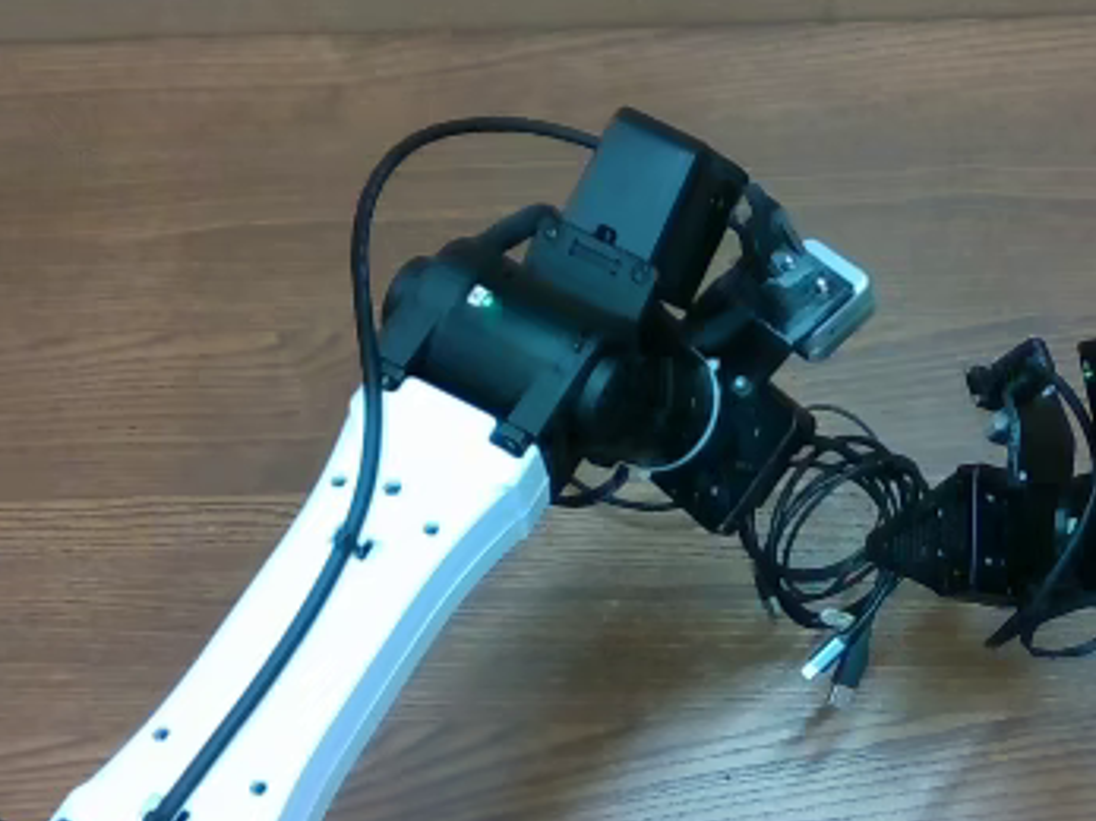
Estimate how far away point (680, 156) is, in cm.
52.2
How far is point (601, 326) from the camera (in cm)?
47.5
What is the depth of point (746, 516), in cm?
62.8
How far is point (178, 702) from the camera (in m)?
0.427
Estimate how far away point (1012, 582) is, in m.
0.729
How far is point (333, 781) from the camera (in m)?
0.451
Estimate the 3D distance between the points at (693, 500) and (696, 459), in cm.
2.3
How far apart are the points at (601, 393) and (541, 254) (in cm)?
8.3
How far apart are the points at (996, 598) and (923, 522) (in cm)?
7.6
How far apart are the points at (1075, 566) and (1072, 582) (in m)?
0.012
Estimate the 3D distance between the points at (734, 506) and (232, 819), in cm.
27.3
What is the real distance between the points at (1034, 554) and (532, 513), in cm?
31.8
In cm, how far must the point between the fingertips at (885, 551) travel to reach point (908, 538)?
2.3
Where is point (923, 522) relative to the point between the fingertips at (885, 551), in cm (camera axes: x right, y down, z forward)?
1.7, -1.6, -3.2
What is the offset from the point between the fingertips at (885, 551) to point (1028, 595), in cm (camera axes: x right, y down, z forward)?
6.3, 2.1, -7.9
